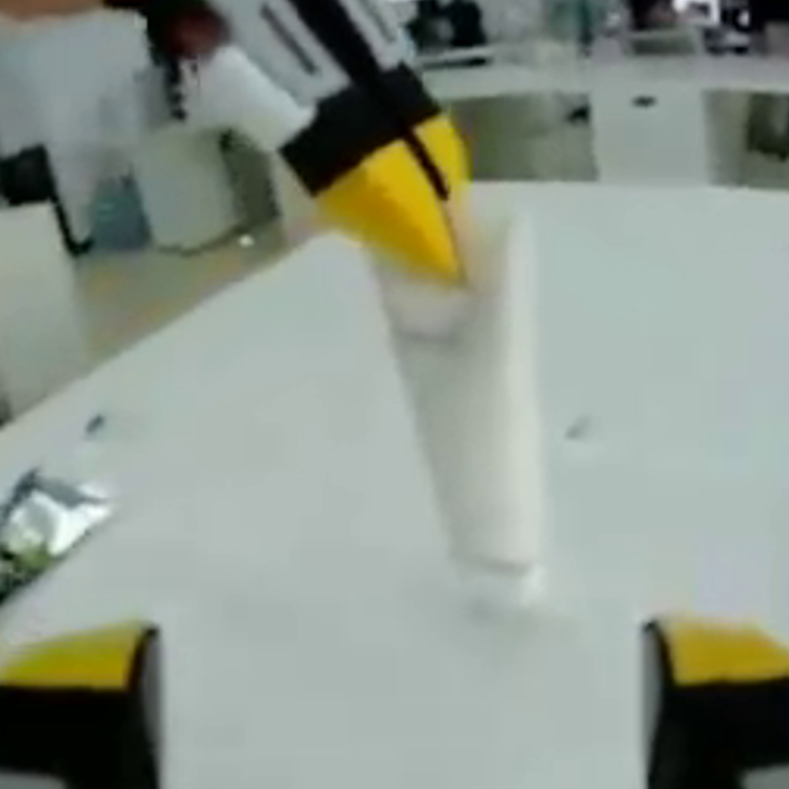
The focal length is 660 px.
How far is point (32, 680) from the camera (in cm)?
8.1
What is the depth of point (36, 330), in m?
1.84
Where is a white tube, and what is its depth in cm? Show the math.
Location: (464, 345)
Edge pixels: (410, 401), (535, 395)
Apparent span = sqrt((535 - 410)^2 + (401 - 395)^2) = 125 px
Real span: about 4.4 cm
Distance = focal length * real span / apparent span = 660 * 4.4 / 125 = 23.2 cm
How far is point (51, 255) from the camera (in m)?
1.87
